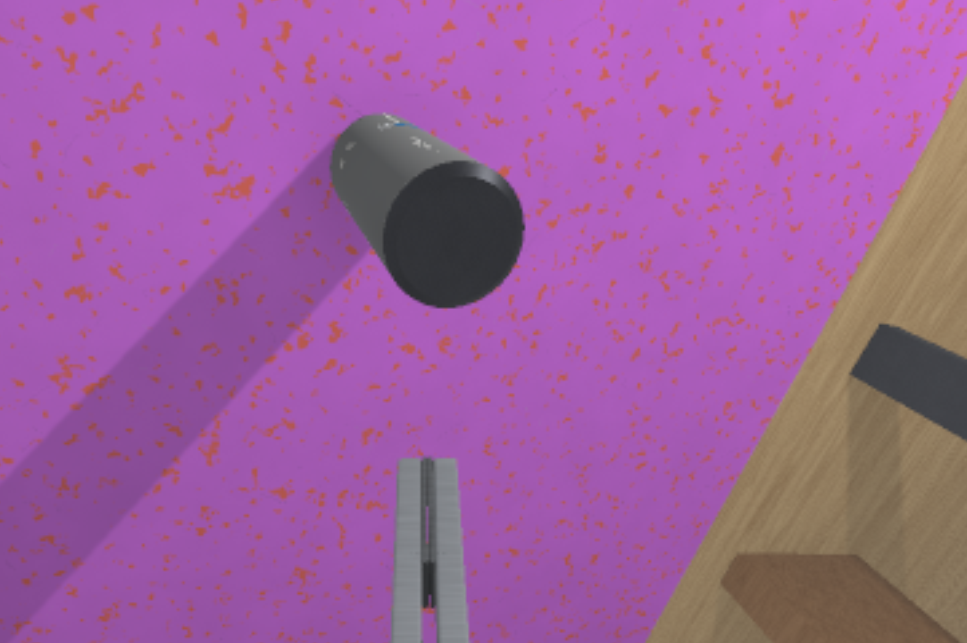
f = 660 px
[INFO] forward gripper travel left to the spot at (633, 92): 0.29 m
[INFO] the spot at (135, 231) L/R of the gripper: left
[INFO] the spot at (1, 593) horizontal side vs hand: left
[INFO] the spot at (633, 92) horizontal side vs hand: right
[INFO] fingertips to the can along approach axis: 0.12 m
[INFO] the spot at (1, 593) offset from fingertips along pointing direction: 0.16 m
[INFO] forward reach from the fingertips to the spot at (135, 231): 0.21 m
